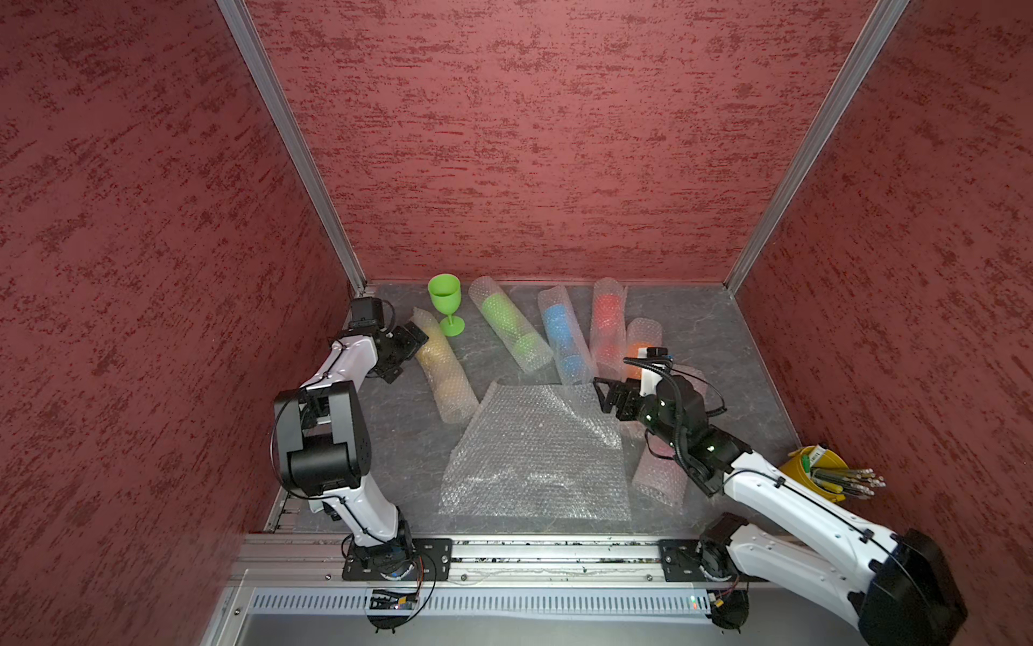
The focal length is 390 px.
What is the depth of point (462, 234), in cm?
111.5
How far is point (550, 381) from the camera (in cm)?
101.6
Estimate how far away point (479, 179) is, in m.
0.980
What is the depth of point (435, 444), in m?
0.906
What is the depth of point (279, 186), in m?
0.875
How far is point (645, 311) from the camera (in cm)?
117.3
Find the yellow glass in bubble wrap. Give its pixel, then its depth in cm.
(454, 392), 89.6 cm
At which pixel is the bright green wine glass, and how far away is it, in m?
(446, 289), 1.067 m
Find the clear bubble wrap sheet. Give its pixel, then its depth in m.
(522, 441), 0.906 m
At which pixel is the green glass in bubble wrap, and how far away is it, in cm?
(527, 350), 98.4 cm
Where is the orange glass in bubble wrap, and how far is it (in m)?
(643, 333), 1.007 m
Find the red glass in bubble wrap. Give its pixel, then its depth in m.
(608, 324), 1.039 m
